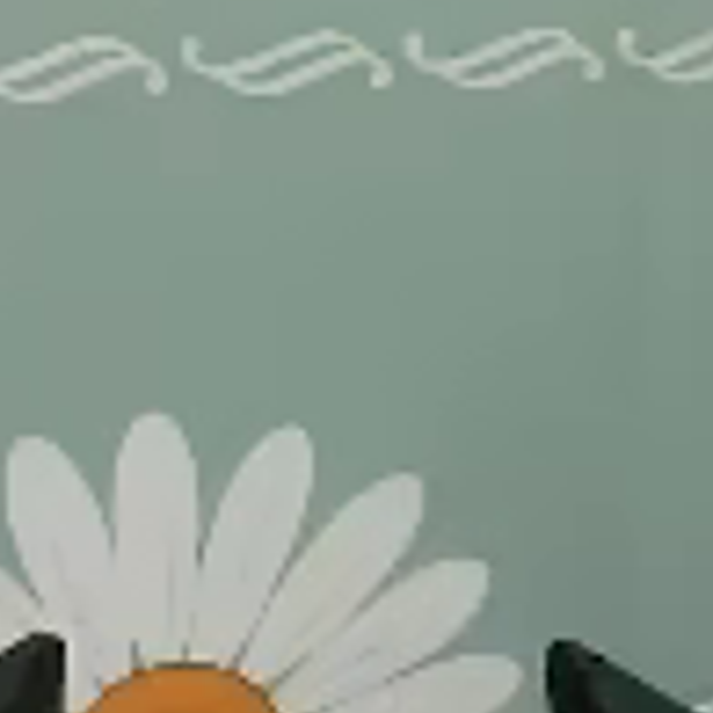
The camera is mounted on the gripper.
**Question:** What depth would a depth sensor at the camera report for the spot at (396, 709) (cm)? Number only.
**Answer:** 29.2

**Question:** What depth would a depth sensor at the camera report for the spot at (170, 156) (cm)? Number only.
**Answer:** 26.4

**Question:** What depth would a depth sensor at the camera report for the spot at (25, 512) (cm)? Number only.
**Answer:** 26.8

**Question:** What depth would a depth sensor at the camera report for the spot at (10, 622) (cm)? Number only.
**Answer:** 27.1

